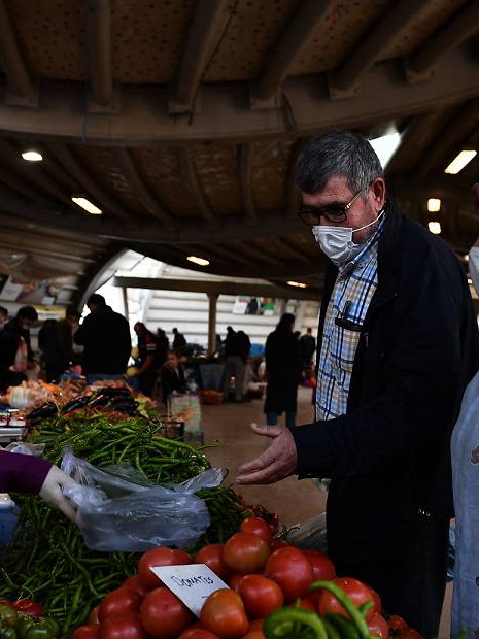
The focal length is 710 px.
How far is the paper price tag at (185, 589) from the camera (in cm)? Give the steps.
Endpoints: (151, 567), (199, 615)
True size ~ 15.9 cm
Size in the image = sqrt((199 - 151)**2 + (615 - 567)**2) = 68 px
Depth = focal length * true size / size in the image = 710 * 15.9 / 68 = 166.0 cm
